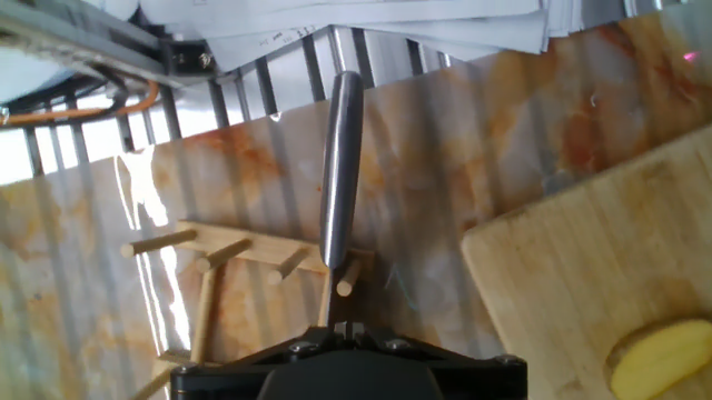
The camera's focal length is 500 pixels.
### Along the camera's axes, how far is it from the wooden cutting board located at column 590, row 262 to the shiny metal handle located at column 342, row 151 in each of left/right, up/down and forward/back?
left 17.7 centimeters, up 7.4 centimeters, back 6.9 centimeters

### the spot where the potato located at column 663, row 351 is: what camera-relative move (left/right, up/down, forward/back) gets the shiny metal handle located at column 342, row 151 there?
right 22.1 centimeters, down 13.4 centimeters, forward 5.5 centimeters

### Robot gripper fingers open to 3 centimeters: is the shiny metal handle narrow enough to fit between them? Reply YES or NO.
YES

